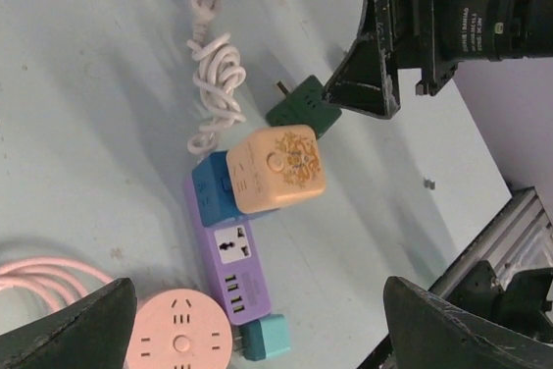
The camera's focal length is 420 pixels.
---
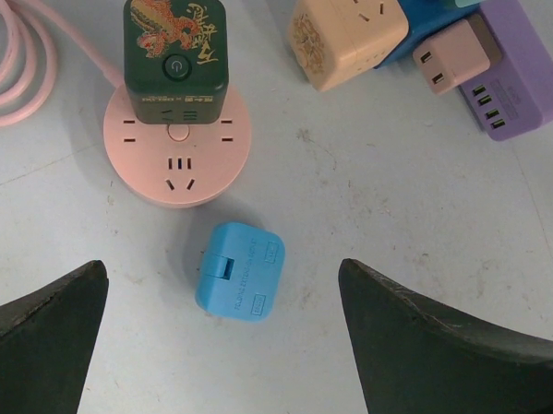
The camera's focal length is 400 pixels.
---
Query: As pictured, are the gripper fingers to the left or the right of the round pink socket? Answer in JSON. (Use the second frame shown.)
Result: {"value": "right"}
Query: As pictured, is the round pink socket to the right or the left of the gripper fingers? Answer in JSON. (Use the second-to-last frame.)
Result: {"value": "left"}
